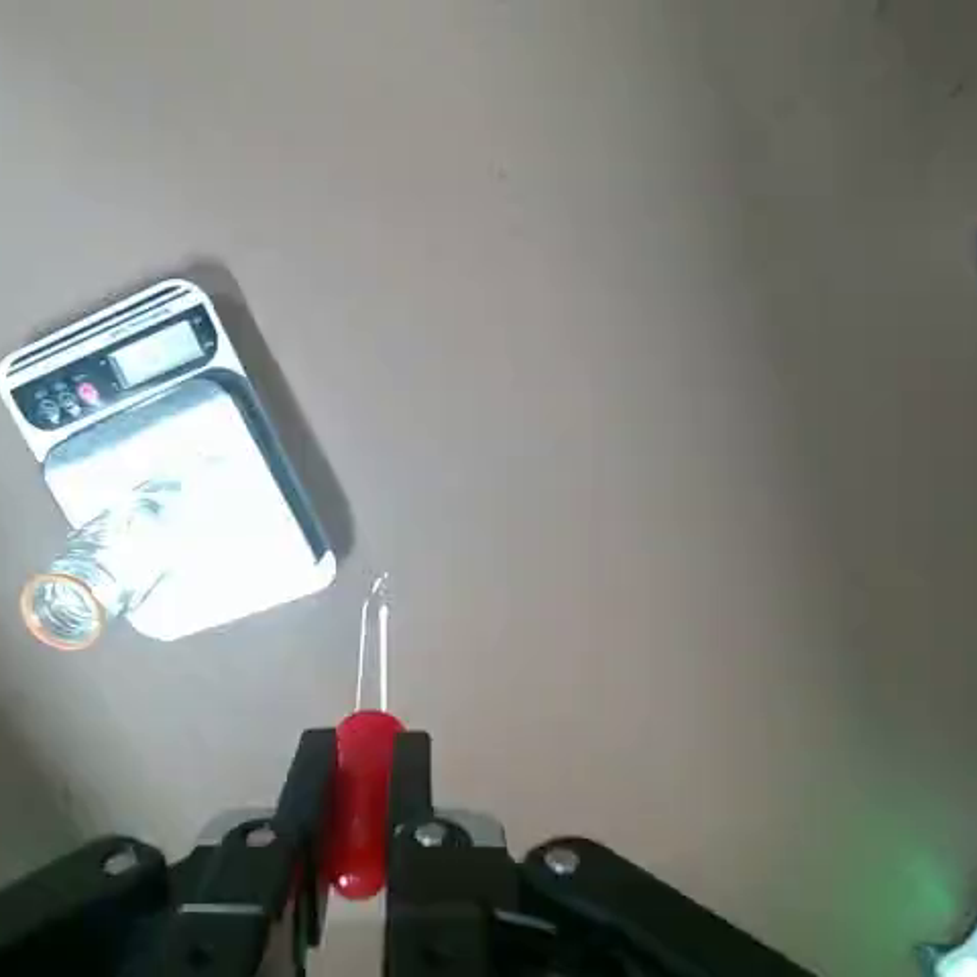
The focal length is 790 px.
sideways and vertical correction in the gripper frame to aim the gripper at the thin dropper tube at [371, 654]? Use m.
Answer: Left by 0.020 m, down by 0.098 m.
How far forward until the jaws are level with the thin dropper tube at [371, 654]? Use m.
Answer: ~0.366 m.
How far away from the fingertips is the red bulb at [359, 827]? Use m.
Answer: ~0.028 m.
